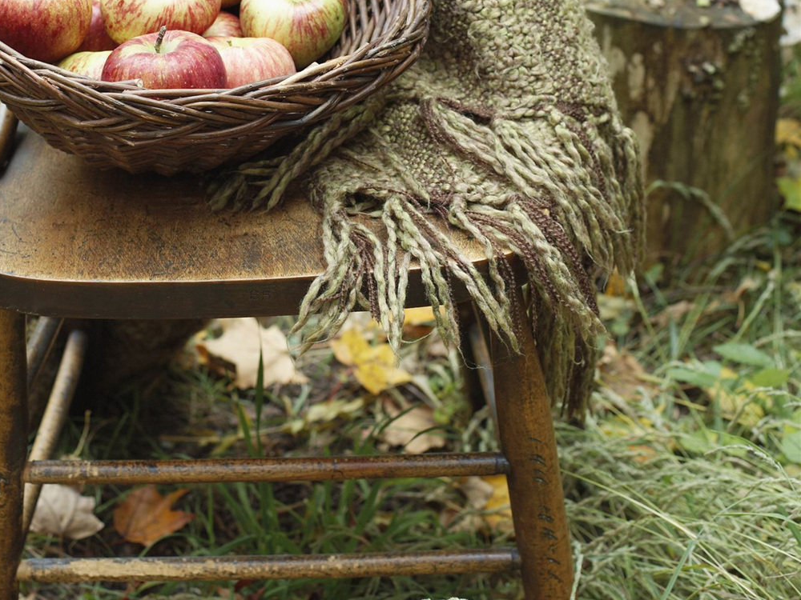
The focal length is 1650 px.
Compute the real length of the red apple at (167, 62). 73 mm.
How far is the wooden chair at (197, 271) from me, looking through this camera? 1027 mm.
